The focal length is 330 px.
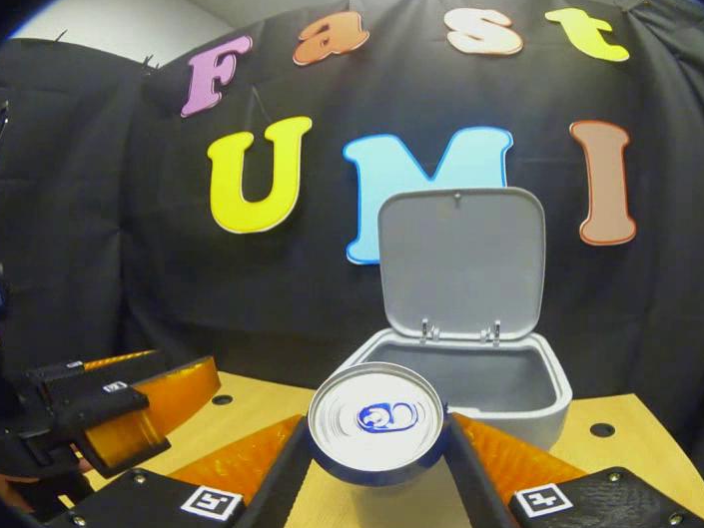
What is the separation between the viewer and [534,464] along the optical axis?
7.7cm

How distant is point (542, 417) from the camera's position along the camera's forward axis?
162 millimetres

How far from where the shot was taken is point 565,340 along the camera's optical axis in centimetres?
54.5

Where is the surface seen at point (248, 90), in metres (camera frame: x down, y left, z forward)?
(-0.545, 0.293, 0.721)

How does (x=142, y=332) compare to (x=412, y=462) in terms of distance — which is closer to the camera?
(x=412, y=462)

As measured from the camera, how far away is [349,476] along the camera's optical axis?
0.106 metres

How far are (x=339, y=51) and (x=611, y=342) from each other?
1025 millimetres

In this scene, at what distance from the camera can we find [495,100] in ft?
1.722

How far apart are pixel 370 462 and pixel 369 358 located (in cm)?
22.8

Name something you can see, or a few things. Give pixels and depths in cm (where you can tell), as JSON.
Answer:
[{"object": "table", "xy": [621, 460]}, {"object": "lid", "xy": [461, 260], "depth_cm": 34.2}, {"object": "bin", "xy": [523, 404]}, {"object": "can", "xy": [376, 434], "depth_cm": 11.6}]

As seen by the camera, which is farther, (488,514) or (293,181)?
(293,181)

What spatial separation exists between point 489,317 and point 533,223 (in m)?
0.136

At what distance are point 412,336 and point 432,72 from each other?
0.622m

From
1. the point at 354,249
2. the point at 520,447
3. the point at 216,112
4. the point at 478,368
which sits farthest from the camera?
the point at 216,112

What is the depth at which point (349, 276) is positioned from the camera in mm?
658

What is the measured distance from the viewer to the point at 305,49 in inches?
26.44

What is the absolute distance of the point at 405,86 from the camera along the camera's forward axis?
0.587 metres

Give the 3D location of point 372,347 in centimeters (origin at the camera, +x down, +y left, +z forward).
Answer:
(10.6, -2.3, 34.4)
